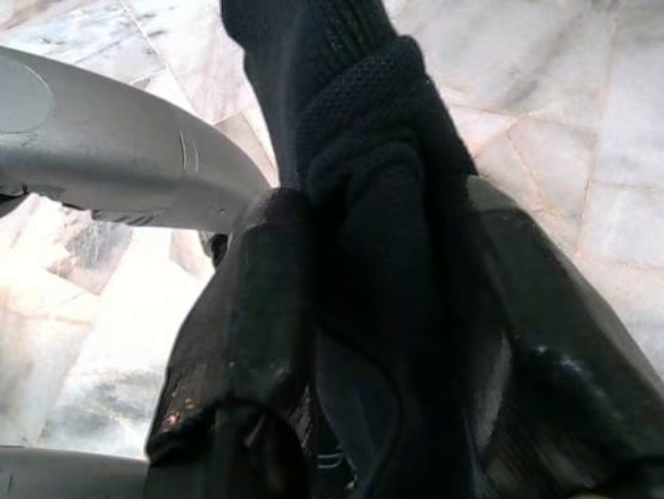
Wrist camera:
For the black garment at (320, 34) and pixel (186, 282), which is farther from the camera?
Pixel (186, 282).
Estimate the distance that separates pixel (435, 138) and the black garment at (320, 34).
~2.3 cm
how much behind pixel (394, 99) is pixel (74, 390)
The gap is 84.7 cm.
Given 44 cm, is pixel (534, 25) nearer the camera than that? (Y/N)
N
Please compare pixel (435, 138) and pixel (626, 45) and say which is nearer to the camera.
It's pixel (435, 138).
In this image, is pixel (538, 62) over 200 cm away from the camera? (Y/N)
N
